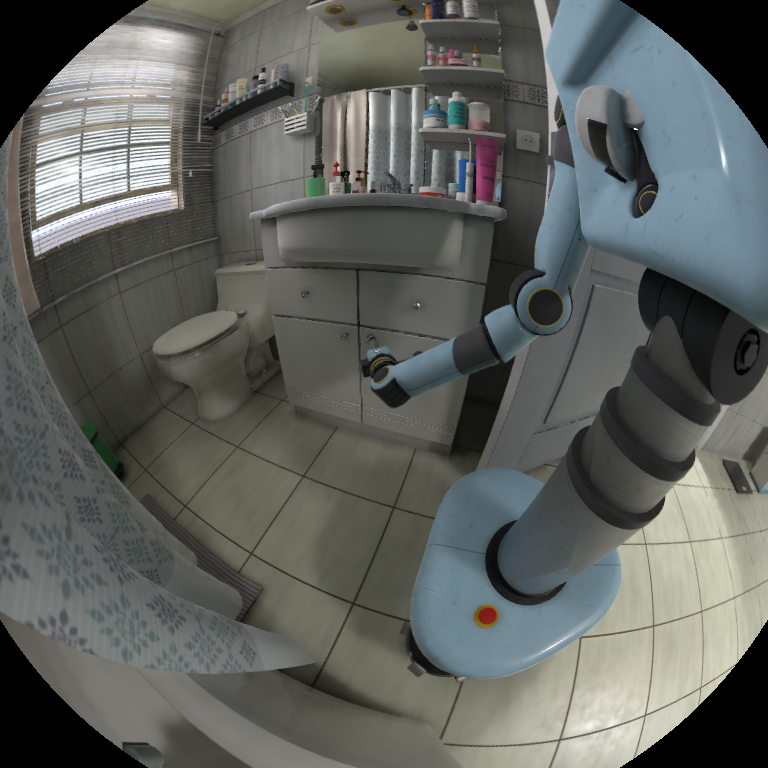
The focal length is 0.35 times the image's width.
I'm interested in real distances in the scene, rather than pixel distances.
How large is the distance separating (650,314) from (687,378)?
83 millimetres

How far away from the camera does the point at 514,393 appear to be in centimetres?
61.8

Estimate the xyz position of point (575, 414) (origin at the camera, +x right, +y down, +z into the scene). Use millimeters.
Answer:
(660, 105, 772)

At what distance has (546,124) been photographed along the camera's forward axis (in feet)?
1.676

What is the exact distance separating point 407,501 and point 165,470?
973 mm

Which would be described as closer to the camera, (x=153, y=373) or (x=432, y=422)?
(x=432, y=422)

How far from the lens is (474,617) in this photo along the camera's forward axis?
329 mm

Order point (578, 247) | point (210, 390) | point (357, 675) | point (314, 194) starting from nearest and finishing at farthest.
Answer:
point (578, 247) → point (357, 675) → point (314, 194) → point (210, 390)

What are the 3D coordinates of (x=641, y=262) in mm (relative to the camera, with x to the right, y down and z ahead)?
(211, -100, 134)

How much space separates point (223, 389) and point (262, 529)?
2.206 ft

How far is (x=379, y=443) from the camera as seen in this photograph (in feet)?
3.374

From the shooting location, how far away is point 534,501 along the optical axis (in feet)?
1.134

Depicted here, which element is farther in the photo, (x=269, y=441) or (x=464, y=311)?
(x=269, y=441)

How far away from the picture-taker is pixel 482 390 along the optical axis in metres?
1.209

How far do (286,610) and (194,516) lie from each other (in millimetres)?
456

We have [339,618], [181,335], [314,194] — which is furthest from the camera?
[181,335]

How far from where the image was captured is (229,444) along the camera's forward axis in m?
0.979

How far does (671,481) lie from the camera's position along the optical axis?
14.4 centimetres

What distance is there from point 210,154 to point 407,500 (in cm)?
193.6

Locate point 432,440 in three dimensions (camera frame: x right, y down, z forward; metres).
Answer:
(0.171, 0.199, 0.931)

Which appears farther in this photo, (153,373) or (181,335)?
(153,373)

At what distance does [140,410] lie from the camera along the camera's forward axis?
3.255 feet

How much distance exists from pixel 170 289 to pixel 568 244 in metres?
1.580
